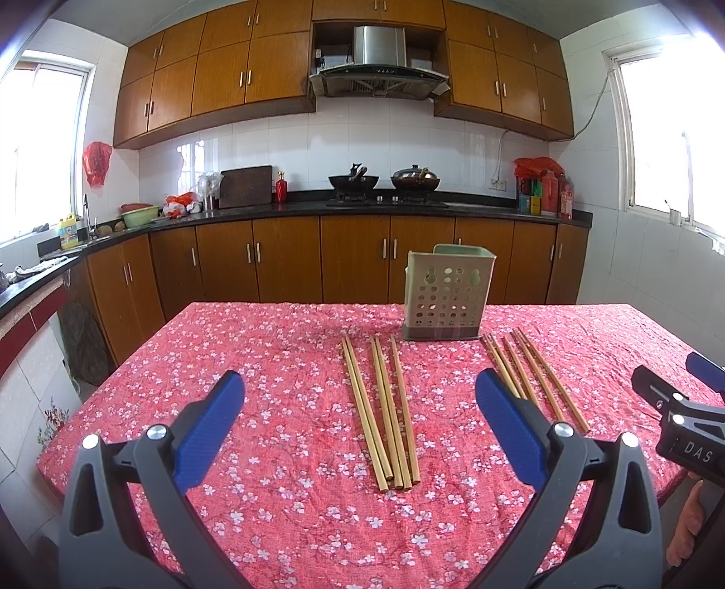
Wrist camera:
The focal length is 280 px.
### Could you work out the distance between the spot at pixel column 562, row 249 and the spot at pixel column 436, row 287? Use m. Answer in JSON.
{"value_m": 1.799}

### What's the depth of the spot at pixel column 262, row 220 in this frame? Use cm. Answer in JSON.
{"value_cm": 143.0}

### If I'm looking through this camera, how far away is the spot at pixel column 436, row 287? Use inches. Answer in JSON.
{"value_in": 15.9}

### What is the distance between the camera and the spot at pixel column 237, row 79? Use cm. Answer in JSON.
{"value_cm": 126.2}

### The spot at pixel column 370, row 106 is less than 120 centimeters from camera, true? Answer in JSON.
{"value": false}

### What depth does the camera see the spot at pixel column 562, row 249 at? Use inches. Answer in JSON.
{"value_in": 62.4}

